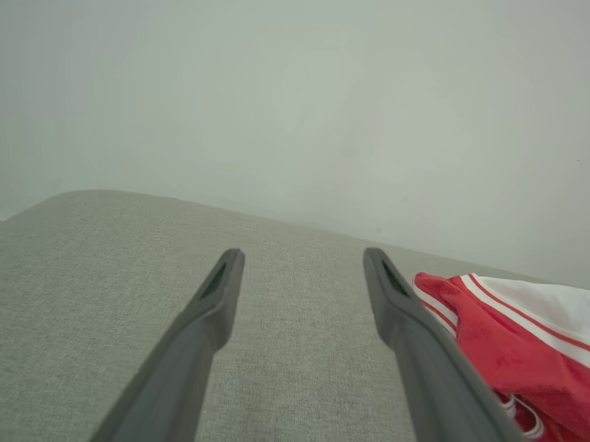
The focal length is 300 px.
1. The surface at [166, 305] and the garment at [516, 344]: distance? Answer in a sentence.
The straight-line distance between the surface at [166, 305] and the garment at [516, 344] is 255 mm.
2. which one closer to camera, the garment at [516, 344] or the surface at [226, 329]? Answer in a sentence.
Of the garment at [516, 344] and the surface at [226, 329], the lower depth value goes to the surface at [226, 329].
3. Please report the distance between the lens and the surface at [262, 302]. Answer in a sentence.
The surface at [262, 302] appears at a camera distance of 265 mm.
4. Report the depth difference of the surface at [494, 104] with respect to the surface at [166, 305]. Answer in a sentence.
Compared with the surface at [166, 305], the surface at [494, 104] is farther from the lens by 367 mm.
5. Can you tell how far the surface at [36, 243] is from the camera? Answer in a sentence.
Along the camera's viewing axis, the surface at [36, 243] is 280 mm out.
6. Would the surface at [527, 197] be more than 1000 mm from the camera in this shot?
No
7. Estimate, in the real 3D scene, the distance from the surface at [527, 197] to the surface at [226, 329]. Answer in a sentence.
Between the surface at [527, 197] and the surface at [226, 329], the distance is 842 mm.
